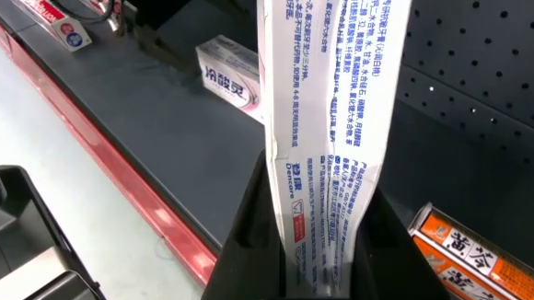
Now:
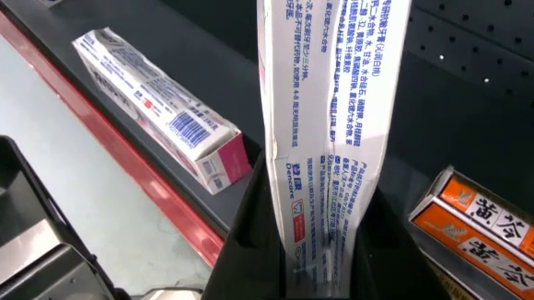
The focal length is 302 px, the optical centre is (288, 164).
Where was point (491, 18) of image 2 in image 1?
[462, 75]
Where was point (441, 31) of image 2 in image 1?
[422, 82]
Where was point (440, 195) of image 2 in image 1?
[420, 229]
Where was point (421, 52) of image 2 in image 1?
[405, 99]
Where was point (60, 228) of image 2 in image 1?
[66, 256]
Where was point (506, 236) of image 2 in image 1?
[478, 265]
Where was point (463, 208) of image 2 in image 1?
[440, 241]
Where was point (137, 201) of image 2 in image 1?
[133, 229]
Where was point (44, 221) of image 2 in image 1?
[52, 249]
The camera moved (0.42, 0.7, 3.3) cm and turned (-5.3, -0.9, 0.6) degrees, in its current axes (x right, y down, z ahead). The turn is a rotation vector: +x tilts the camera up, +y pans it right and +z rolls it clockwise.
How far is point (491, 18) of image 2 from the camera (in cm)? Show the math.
In image 1: (462, 75)
Lens distortion: small
With the camera's turn undone = (462, 75) rotated by (5.3, 0.9, -0.6) degrees = (473, 41)
Disparity in y = 41 − 18 = 23 px
Pixels from centre = 41 − 164 = -123 px
Depth = (focal length × move down − pixels from centre × move ahead) / disparity = (302 × 0.7 − (-123) × 3.3) / 23 = (211.4 − (-405.9)) / 23 = 617.3 / 23 = 26.8 cm
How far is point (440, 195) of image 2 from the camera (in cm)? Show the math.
In image 1: (420, 229)
Lens distortion: small
With the camera's turn undone = (420, 229) rotated by (5.3, 0.9, -0.6) degrees = (424, 199)
Disparity in x = 424 − 440 = -16 px
Pixels from centre = 424 − 288 = 136 px
Depth = (focal length × move right − pixels from centre × move ahead) / disparity = (302 × 0.42 − 136 × 3.3) / (-16) = (126.84 − 448.8) / (-16) = -321.96 / (-16) = 20.1 cm
